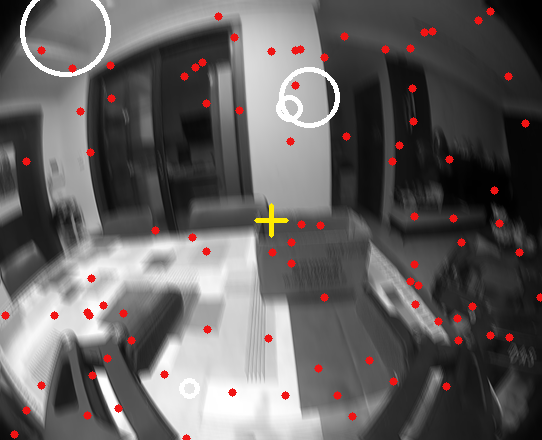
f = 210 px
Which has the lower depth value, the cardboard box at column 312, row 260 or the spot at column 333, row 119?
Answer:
It's the cardboard box at column 312, row 260.
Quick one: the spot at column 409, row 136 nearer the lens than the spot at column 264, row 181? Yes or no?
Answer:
no
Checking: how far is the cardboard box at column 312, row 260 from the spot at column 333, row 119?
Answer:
Straight line: 4.03 m.
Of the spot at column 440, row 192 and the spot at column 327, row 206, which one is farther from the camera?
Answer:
Farther: the spot at column 440, row 192
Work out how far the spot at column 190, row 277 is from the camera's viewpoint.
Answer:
The spot at column 190, row 277 sits about 0.54 m away.
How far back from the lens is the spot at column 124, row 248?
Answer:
About 0.74 m.
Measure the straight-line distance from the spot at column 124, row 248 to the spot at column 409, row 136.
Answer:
Looks like 2.93 m.
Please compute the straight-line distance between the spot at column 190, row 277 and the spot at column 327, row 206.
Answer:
About 1.28 m, straight-line.
